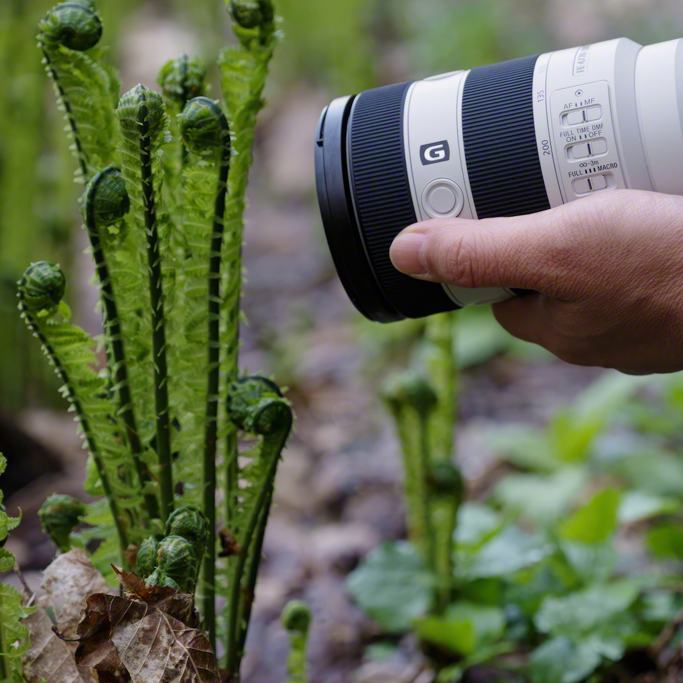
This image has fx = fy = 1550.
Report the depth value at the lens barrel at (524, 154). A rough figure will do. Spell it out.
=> Fifty-five centimetres
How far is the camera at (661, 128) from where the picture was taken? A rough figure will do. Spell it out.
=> Fifty-five centimetres
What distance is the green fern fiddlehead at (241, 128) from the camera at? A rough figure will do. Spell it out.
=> Fifty centimetres
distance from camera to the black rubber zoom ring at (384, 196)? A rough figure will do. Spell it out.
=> Fifty-six centimetres
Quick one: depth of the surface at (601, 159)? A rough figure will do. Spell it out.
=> Fifty-five centimetres
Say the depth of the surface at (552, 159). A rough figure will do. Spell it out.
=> Fifty-five centimetres
